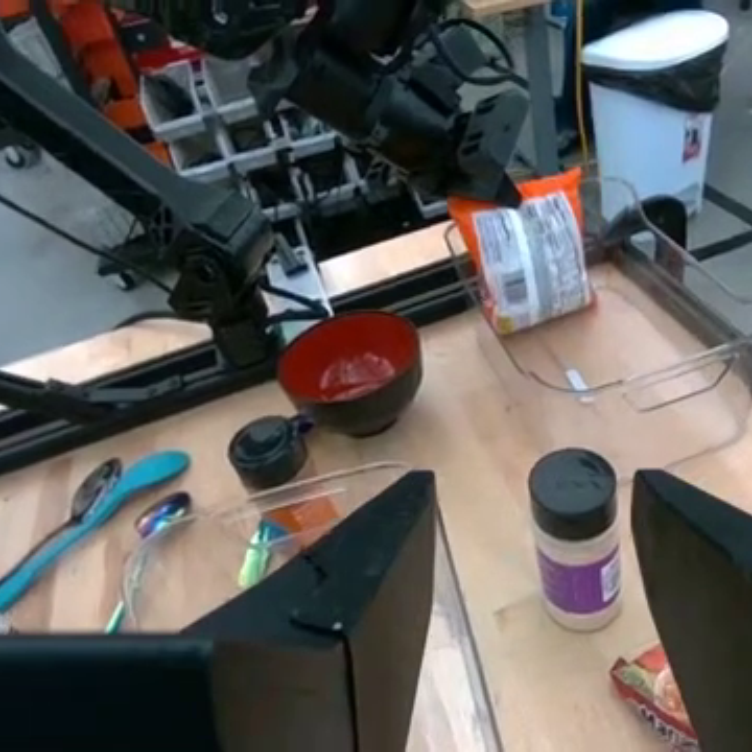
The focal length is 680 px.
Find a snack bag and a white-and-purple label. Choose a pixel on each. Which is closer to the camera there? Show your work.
Snack bag: pixel (527, 247), depth ≈ 55.5 cm
White-and-purple label: pixel (581, 585), depth ≈ 36.3 cm
Comparison: 36.3 < 55.5
Answer: white-and-purple label
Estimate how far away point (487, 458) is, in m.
0.510
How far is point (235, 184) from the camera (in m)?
2.095
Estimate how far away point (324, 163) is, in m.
2.143
